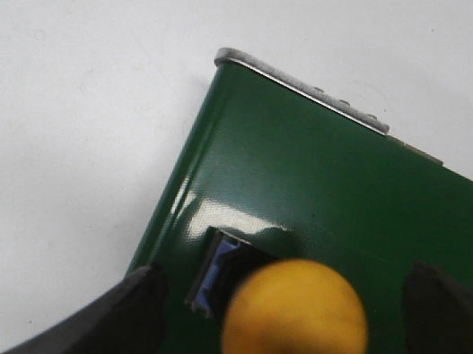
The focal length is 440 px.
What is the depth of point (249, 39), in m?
0.256
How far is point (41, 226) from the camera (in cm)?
22.6
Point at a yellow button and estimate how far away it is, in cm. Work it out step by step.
Pixel: (293, 337)
Endpoints: (222, 338), (366, 338)
Size in pixels = 366 − 222 = 144 px
Physical size ≈ 4.3 cm
Distance = focal length × physical size / size in pixels = 440 × 4.3 / 144 = 13.1 cm
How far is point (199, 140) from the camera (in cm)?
18.2
